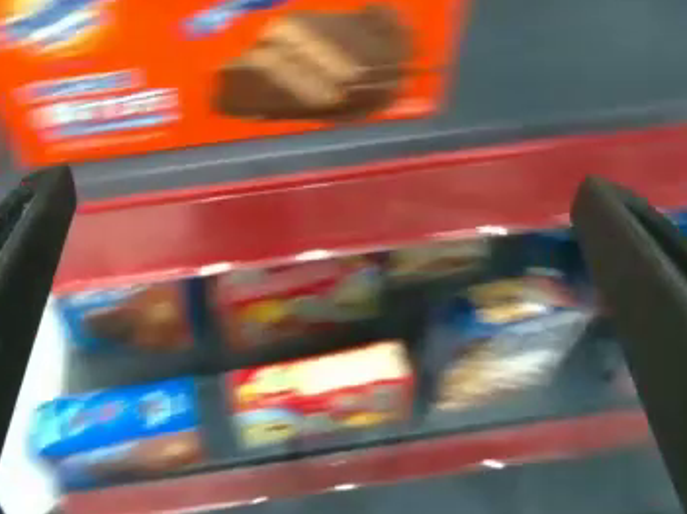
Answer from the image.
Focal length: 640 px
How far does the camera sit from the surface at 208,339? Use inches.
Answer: 23.3 inches.
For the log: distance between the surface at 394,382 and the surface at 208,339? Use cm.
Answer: 18.1 centimeters.
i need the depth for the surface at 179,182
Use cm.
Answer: 25.3 centimeters.
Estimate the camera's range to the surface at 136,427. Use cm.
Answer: 48.4 centimeters.
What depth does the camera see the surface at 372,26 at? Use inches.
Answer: 9.0 inches.
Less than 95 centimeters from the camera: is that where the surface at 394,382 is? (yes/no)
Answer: Yes.
